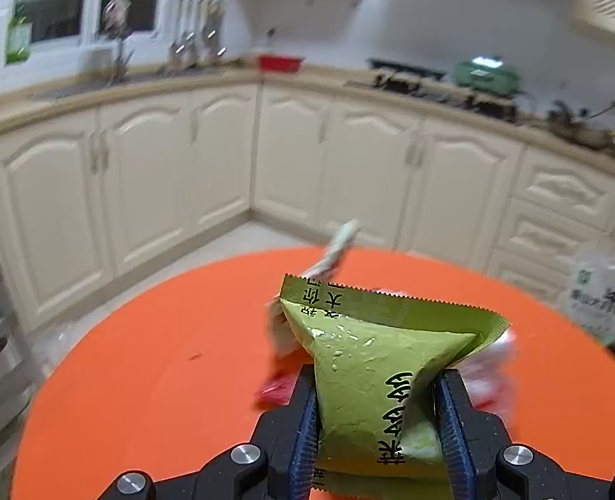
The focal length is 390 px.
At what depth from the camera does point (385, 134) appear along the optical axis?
5.209ft

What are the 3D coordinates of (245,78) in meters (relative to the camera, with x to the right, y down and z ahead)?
(-0.312, -0.796, 1.728)

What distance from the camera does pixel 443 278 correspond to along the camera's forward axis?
1.800 feet

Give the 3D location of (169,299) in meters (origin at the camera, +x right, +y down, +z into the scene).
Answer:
(-0.173, 0.059, 0.470)

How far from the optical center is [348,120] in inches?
65.72

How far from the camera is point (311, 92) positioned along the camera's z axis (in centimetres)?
173.0

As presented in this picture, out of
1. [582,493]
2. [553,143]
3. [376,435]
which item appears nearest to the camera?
[582,493]

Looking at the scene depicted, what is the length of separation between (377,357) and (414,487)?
0.04 metres

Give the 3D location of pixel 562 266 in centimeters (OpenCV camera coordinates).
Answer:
(98.3, 6.2, 131.6)

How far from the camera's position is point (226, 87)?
166.3 cm

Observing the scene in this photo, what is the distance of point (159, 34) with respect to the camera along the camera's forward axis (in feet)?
6.04

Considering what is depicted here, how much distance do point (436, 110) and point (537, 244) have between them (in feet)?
2.16

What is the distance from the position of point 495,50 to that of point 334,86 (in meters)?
0.83

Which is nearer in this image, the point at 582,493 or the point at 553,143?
the point at 582,493

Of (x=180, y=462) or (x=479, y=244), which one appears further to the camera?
(x=479, y=244)

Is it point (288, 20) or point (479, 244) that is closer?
point (479, 244)

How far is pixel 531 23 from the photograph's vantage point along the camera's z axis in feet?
4.74

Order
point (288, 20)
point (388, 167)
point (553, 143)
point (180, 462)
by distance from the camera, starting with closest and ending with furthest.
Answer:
point (180, 462) < point (553, 143) < point (388, 167) < point (288, 20)

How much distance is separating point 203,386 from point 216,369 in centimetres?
2.5

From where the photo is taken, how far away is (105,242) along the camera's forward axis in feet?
4.69

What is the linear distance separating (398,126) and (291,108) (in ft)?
1.82

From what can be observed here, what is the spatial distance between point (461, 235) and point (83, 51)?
1.93 metres

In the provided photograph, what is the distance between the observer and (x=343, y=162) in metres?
1.76
